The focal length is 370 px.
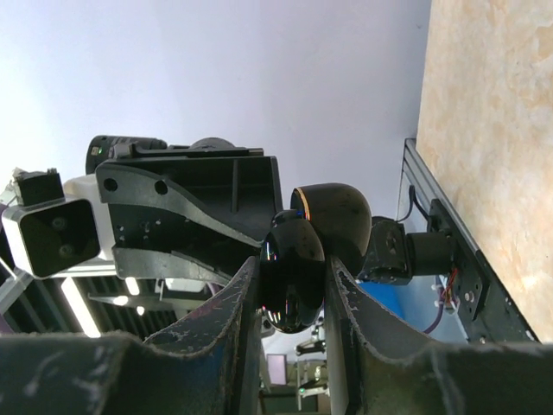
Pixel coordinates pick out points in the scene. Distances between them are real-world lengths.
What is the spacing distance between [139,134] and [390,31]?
519mm

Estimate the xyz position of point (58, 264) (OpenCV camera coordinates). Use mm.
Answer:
(-130, 34, 233)

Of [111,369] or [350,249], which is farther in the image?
[350,249]

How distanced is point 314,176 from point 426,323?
14.54 inches

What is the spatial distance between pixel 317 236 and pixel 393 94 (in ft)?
2.12

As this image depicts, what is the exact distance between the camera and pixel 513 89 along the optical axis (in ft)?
1.15

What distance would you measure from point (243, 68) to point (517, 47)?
1.539ft

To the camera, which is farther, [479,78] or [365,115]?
[365,115]

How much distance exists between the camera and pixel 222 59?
0.69 m

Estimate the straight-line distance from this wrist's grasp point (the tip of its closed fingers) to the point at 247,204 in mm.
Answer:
60

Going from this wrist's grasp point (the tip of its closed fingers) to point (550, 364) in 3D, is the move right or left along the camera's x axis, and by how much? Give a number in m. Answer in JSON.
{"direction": "right", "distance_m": 0.016}

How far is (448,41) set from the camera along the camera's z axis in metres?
0.51

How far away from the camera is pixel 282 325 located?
0.13 meters

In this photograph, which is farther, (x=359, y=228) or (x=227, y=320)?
(x=359, y=228)

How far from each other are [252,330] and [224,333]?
0.073ft

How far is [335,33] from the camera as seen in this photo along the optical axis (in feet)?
2.12

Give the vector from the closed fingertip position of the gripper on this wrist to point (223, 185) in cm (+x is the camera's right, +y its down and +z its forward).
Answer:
(-3.9, -3.4, 7.3)

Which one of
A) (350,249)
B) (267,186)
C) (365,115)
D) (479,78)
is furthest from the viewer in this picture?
(365,115)

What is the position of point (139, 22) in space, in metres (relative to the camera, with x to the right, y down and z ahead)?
(-0.234, -0.319, 0.662)

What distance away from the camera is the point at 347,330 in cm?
7.9

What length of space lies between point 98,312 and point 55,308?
0.55 meters

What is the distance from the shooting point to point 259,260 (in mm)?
134

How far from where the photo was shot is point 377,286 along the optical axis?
88.0 cm

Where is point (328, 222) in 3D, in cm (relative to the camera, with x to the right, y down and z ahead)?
(2.0, 0.6, 13.8)

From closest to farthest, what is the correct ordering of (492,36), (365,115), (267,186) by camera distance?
(267,186) → (492,36) → (365,115)

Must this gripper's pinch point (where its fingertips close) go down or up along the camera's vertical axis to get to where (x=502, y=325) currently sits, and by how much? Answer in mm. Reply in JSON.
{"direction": "down", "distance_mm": 110}

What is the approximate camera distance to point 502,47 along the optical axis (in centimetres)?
36.6
